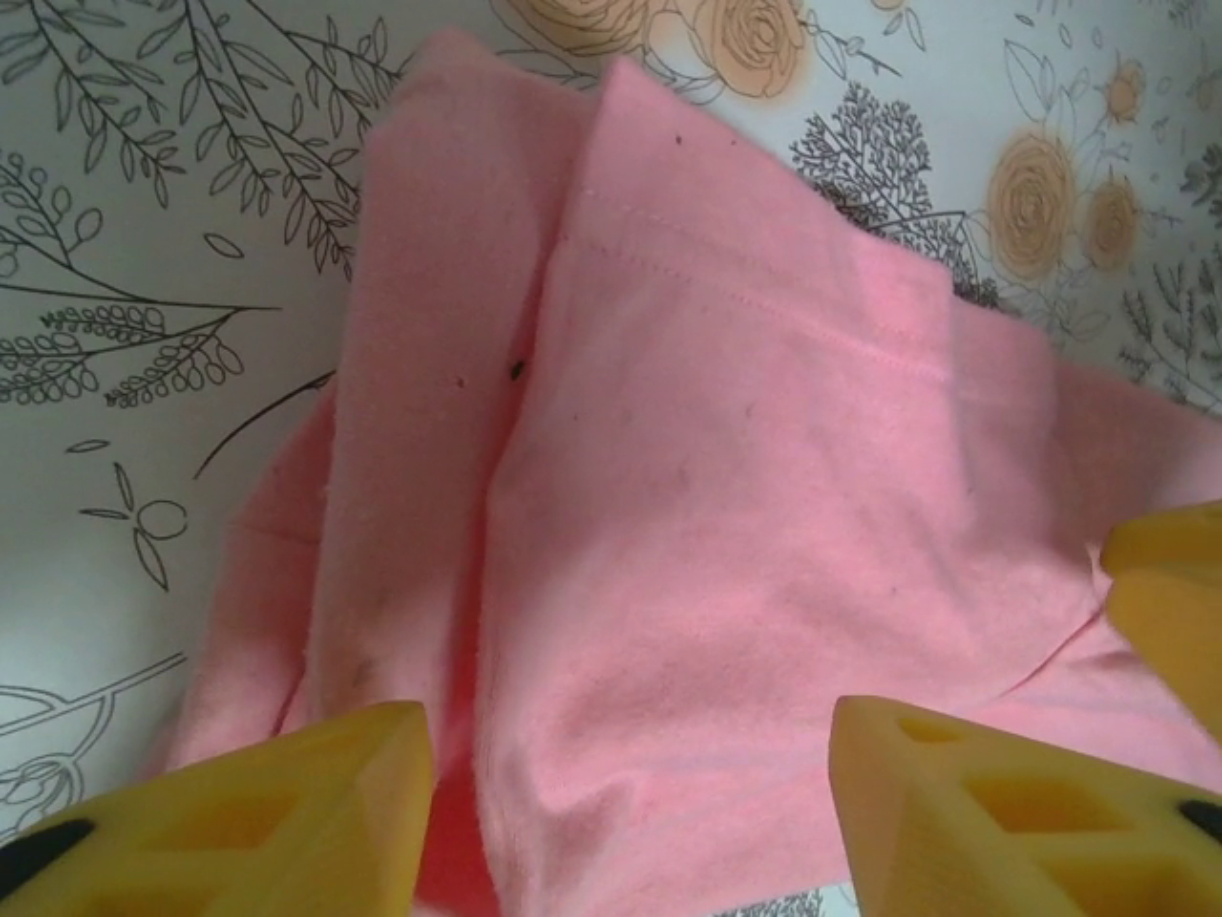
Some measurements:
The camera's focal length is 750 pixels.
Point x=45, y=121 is zero inches above the table.
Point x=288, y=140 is zero inches above the table.
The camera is five inches above the table.
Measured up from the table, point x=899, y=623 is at one inch.
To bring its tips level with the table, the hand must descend two inches.
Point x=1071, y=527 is one inch above the table.
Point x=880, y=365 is one inch above the table.
